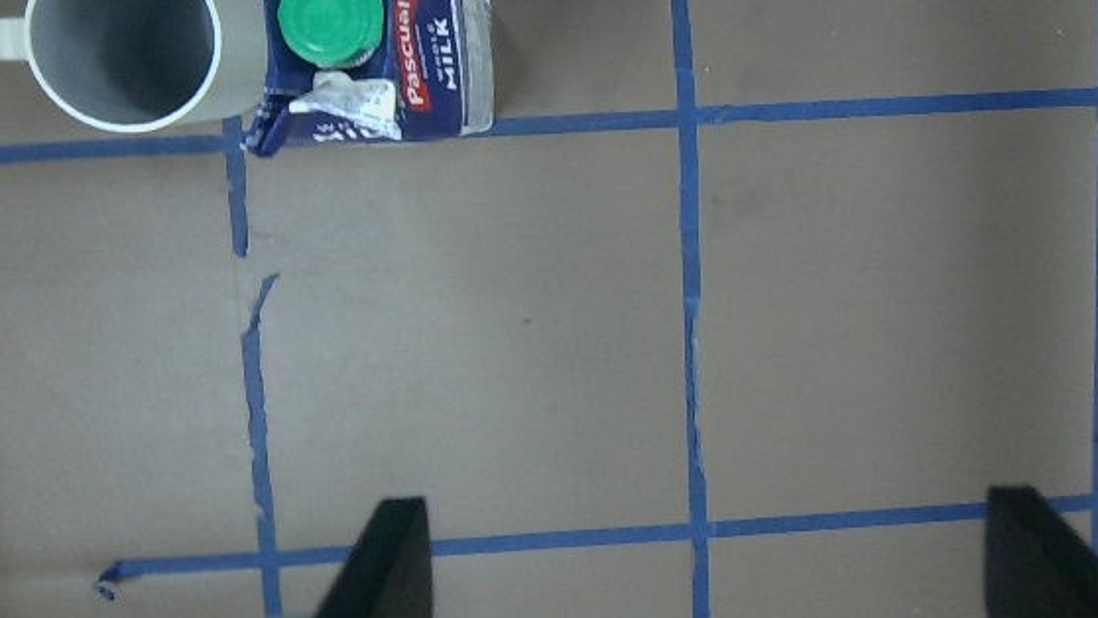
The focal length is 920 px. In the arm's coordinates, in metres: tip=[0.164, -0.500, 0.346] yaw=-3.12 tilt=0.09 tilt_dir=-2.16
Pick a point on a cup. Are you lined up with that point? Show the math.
Cup: at (138, 38)
Spot straight below the gripper: (625, 261)
Gap right in the image ~ -0.252 m
Gap up in the image ~ 0.127 m
Image right, in the arm's axes = (cos(yaw), sin(yaw)) = (cos(-3.12), sin(-3.12)) = (-1.000, -0.022)
Image up, in the arm's axes = (-sin(yaw), cos(yaw)) = (0.022, -1.000)
Move = gap right * image right + gap up * image up = -0.252 * (-1.000, -0.022) + 0.127 * (0.022, -1.000) = (0.255, -0.121) m
Goal = tip + move = (0.164, -0.500) + (0.255, -0.121) = (0.419, -0.621) m
Distance to move = sqrt(0.255**2 + (-0.121)**2) = 0.282 m
Lined up (within 0.02 m)? 0.282 >= 0.02, so no
